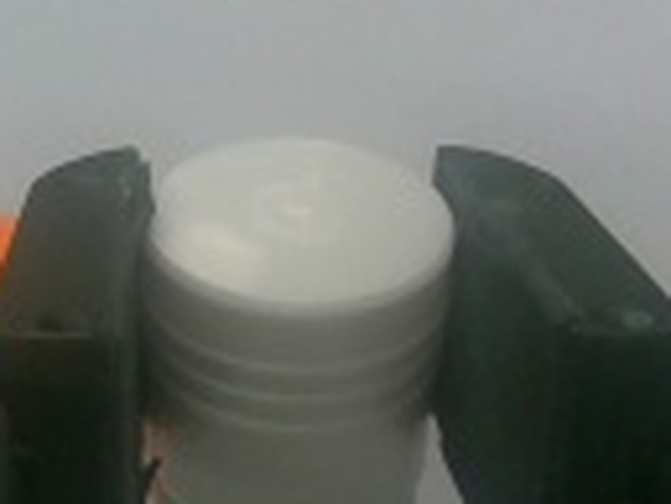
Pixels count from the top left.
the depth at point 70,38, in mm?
301 millimeters
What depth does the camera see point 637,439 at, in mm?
76 millimeters
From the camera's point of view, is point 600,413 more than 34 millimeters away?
Yes
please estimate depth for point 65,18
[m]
0.306 meters
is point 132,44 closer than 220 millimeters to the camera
No
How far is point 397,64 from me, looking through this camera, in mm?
278 millimeters
